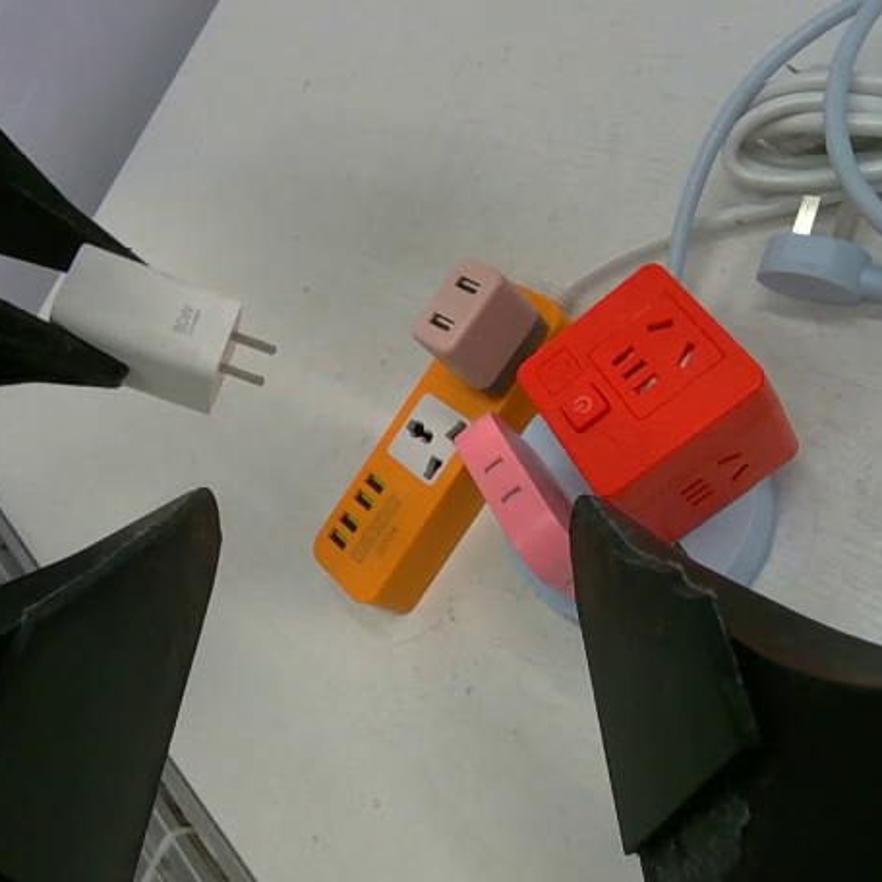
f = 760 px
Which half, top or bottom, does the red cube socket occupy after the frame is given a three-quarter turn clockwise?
Top.
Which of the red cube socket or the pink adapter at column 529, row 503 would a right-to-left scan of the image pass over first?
The red cube socket.
